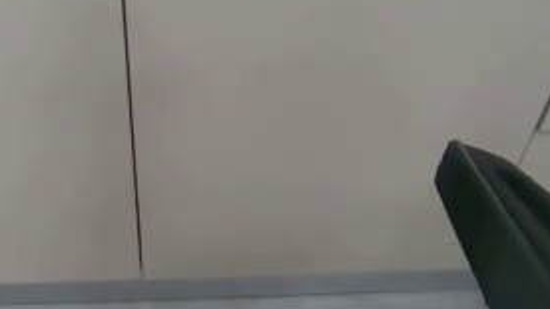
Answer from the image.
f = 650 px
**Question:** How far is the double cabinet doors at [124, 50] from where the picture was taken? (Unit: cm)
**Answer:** 56.2

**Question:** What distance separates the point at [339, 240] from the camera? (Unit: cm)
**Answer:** 77.0

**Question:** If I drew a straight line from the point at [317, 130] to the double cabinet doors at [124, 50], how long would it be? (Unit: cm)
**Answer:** 20.8

